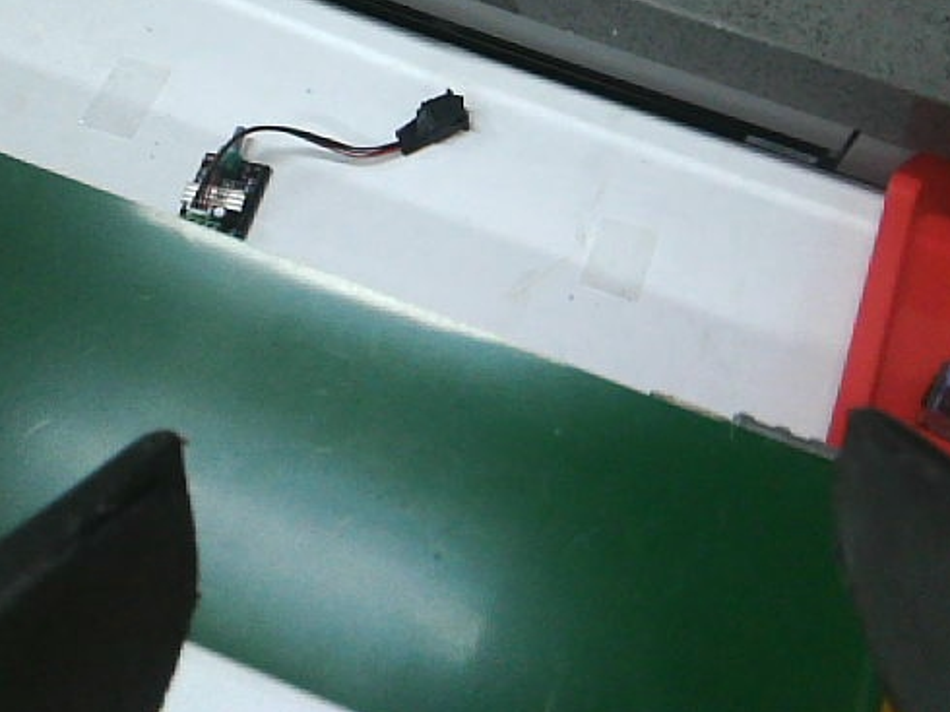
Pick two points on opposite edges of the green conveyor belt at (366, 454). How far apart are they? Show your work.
Actual span ≈ 13.6 cm
Edge pixels: (284, 678), (417, 320)
Span in pixels = √((417 - 284)² + (678 - 320)²) = 382 px
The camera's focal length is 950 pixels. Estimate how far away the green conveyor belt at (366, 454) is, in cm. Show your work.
Depth = focal length · actual span / span in pixels = 950 · 13.6 / 382 = 33.8 cm
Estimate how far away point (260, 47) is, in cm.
52.9
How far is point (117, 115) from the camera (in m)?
0.51
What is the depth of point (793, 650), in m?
0.34
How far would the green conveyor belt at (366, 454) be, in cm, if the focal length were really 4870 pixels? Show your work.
Depth = focal length · actual span / span in pixels = 4870 · 13.6 / 382 = 173.4 cm
